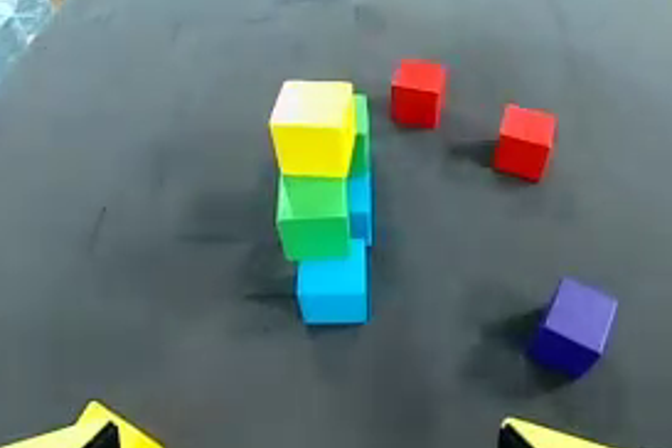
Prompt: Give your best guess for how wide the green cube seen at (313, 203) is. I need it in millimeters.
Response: around 30 mm

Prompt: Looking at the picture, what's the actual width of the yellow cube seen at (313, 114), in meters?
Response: around 0.033 m

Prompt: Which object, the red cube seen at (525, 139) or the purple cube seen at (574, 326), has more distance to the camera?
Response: the red cube

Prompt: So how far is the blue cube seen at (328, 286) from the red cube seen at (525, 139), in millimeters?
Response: around 143 mm

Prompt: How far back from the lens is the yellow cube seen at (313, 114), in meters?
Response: around 0.208 m

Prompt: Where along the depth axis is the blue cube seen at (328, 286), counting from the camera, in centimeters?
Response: around 22.8 cm

